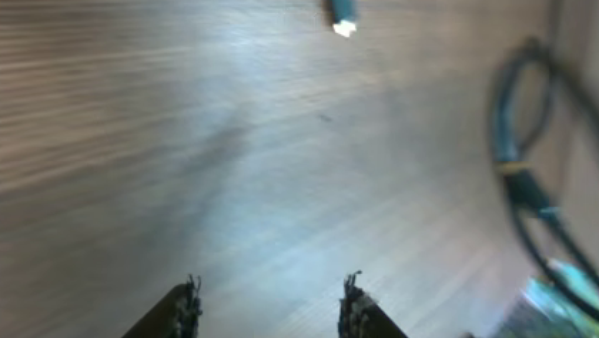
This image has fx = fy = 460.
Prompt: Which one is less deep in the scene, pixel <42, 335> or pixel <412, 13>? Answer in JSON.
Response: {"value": "pixel <42, 335>"}

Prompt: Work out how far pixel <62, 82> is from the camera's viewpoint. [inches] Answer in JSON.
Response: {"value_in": 5.9}

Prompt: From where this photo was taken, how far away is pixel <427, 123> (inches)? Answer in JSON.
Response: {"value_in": 14.4}

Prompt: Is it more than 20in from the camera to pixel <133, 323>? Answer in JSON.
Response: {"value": false}

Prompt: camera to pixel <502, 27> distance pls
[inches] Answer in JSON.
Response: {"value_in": 17.4}

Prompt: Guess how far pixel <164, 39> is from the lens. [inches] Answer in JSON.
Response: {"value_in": 6.9}

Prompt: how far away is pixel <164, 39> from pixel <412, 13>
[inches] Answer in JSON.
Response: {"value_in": 7.7}

